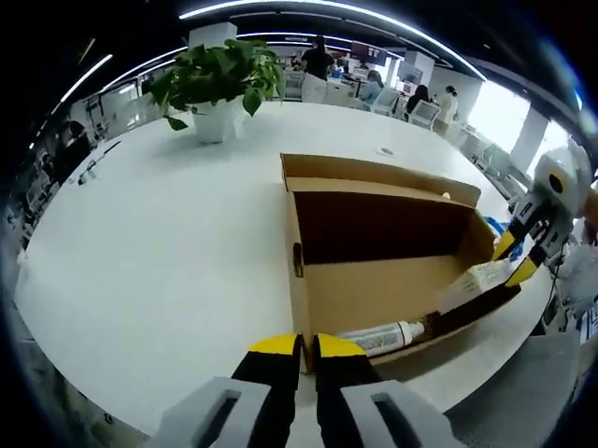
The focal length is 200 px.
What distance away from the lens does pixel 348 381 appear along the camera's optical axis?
6.1 cm

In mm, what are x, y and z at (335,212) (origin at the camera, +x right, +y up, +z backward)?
(29, 32, -201)

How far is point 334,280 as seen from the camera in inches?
8.85

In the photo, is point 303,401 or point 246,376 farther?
point 303,401

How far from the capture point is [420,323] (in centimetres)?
17.9

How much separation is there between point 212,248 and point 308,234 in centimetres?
13.0

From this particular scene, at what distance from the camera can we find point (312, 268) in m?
0.231

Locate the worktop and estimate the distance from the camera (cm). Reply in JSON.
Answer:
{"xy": [169, 243], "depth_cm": 23.6}

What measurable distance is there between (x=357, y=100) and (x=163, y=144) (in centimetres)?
269.9

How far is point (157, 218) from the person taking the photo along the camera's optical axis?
0.856ft

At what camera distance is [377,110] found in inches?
82.32

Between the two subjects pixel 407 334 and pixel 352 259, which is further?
pixel 352 259

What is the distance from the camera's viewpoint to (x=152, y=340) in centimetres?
15.2

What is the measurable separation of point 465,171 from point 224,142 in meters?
0.901

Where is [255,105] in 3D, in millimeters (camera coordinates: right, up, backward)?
(-114, 298, -340)

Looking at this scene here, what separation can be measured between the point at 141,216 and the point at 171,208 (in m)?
0.070

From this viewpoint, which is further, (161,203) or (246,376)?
(161,203)

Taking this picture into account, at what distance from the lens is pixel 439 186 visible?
312mm
